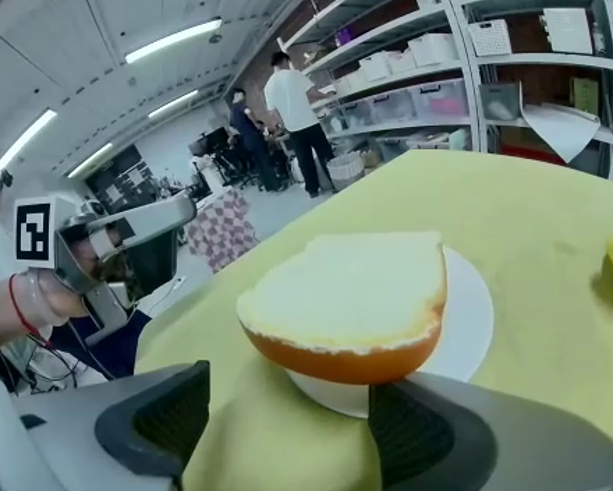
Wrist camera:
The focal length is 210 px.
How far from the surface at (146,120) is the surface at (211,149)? Measured point to point, the surface at (211,149) and the surface at (146,120) are 1.77m apart.
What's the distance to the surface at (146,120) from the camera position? The camera sees the surface at (146,120) at a depth of 3.86m.
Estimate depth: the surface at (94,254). The surface at (94,254) appears at a camera distance of 0.15m.
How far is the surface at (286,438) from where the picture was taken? The distance from the camera to the surface at (286,438) is 0.09m.
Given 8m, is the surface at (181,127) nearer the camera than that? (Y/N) Y
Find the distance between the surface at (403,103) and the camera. In camera coordinates, the surface at (403,103) has a depth of 1.61m.
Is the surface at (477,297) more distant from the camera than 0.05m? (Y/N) Y
